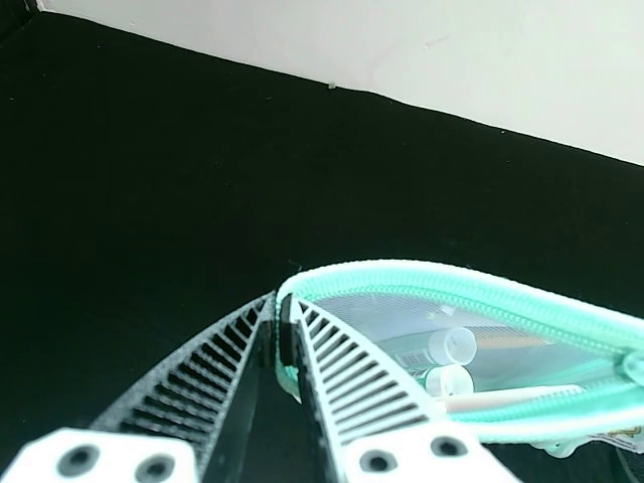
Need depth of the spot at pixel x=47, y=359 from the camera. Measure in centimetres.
about 31.5 cm
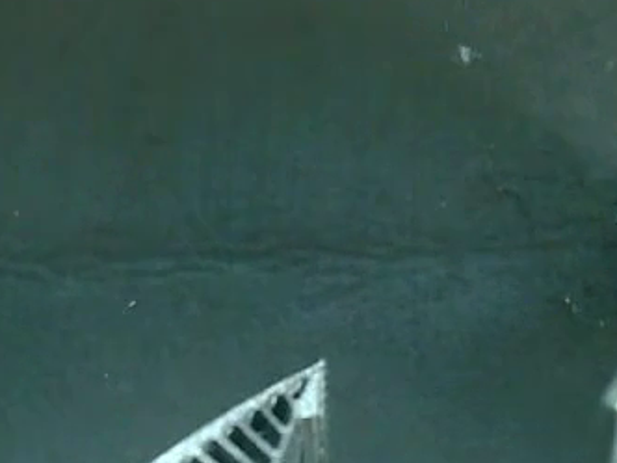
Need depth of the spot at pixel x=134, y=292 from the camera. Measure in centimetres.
about 35.5 cm
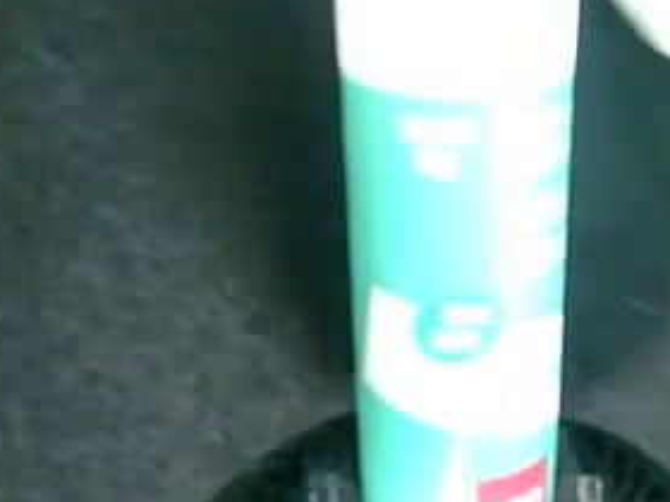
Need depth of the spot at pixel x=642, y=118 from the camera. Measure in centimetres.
about 12.4 cm
